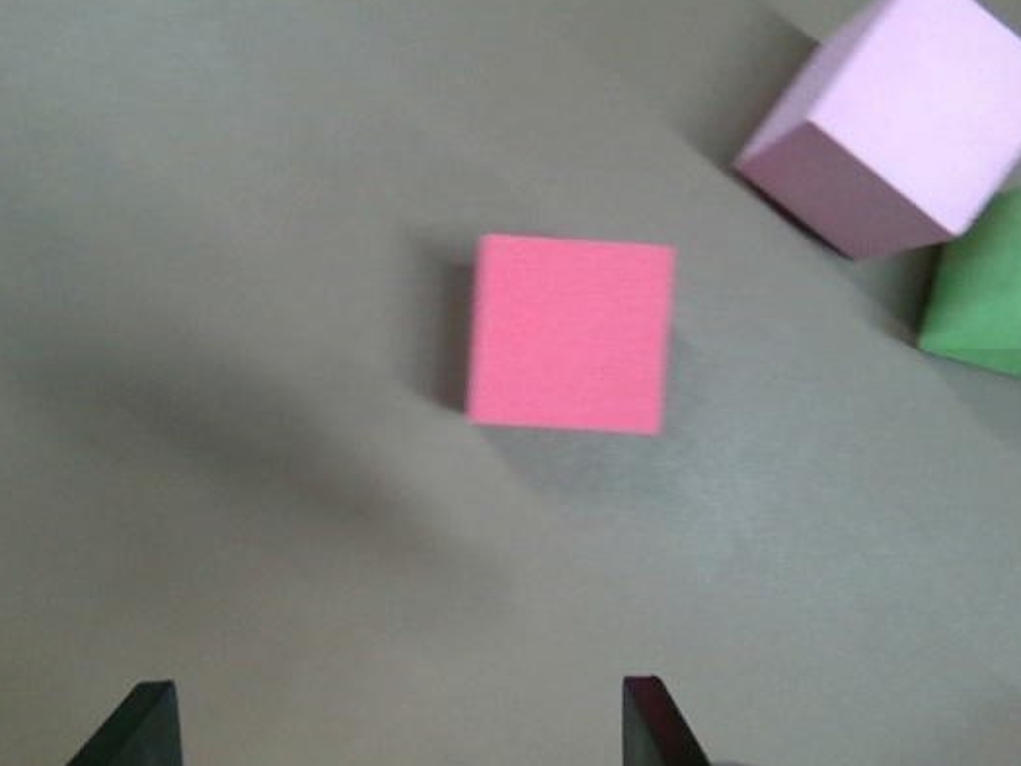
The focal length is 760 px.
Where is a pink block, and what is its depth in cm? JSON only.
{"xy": [571, 312], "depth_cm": 23.7}
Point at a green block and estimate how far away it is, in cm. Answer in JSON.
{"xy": [1000, 305], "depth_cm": 26.0}
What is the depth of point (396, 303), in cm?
29.5
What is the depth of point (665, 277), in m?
0.24
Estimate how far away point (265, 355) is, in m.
0.29
